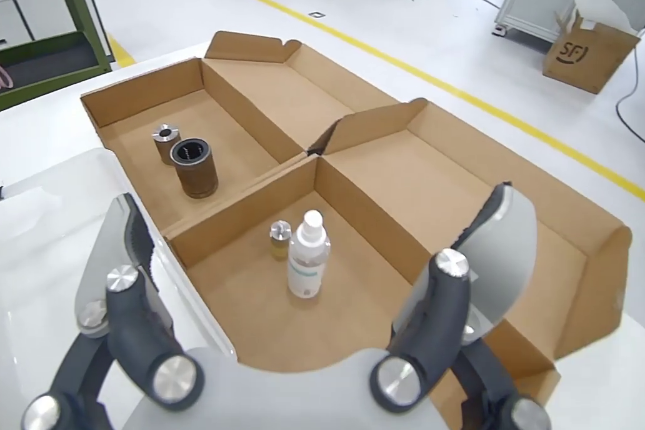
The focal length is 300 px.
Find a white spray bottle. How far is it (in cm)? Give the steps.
Position in the image: (307, 264)
Opposite edges: (288, 254), (328, 255)
Size in the image = sqrt((328 - 288)**2 + (255 - 254)**2) = 40 px
Real size ~ 3.9 cm
Depth = focal length * real size / size in the image = 300 * 3.9 / 40 = 29.2 cm
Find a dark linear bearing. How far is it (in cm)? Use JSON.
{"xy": [195, 166], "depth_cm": 37.8}
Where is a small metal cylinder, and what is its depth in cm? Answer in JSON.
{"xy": [165, 144], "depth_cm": 42.7}
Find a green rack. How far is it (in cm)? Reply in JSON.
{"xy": [35, 51], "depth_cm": 99.1}
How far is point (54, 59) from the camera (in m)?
0.985
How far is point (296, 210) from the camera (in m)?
0.414
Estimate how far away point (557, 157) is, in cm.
134.4
